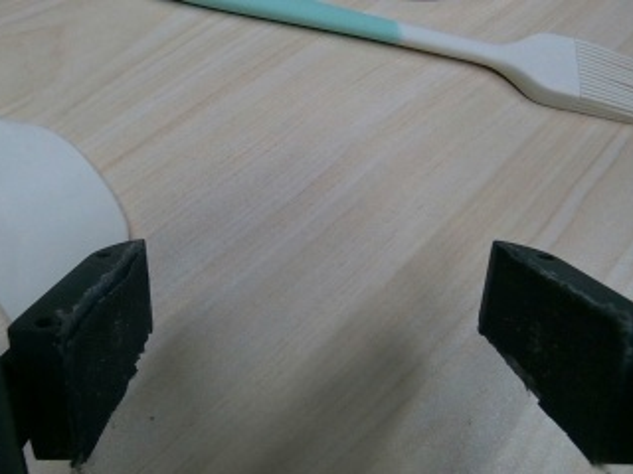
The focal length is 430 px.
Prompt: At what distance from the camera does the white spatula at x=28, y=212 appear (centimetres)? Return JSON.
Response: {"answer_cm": 11.9}

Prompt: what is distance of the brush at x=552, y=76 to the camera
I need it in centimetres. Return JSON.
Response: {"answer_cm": 16.6}

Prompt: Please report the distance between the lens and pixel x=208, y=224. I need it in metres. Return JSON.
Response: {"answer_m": 0.127}

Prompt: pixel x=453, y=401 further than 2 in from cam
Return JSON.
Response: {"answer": true}

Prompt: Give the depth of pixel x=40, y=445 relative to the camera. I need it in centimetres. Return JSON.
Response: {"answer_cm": 6.2}

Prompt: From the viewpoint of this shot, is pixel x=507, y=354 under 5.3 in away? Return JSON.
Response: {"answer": true}

